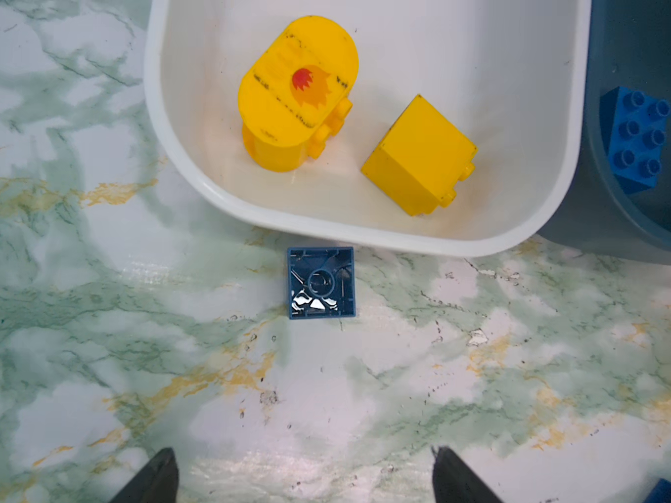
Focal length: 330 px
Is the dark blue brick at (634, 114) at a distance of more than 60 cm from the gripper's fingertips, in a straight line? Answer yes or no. No.
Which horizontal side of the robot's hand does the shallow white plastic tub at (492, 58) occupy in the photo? Right.
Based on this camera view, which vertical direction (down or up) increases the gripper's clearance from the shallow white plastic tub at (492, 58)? Down.
